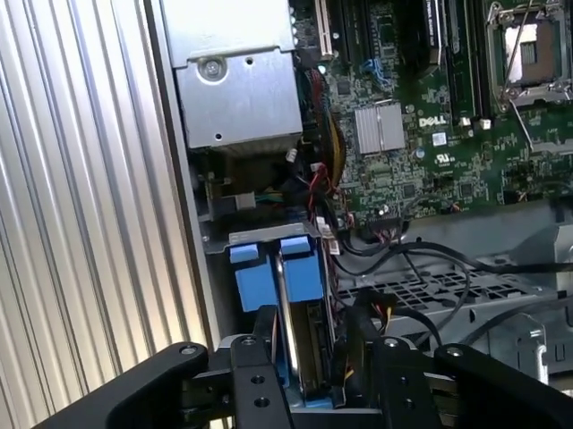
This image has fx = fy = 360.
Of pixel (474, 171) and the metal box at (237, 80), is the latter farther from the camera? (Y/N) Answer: N
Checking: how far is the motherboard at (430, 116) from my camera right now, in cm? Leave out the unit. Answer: 34.2
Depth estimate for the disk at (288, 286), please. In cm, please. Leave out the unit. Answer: 21.3
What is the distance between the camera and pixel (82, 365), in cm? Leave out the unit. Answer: 38.1
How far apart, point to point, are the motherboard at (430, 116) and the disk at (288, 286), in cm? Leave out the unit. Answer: 23.5
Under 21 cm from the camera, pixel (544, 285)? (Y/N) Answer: N
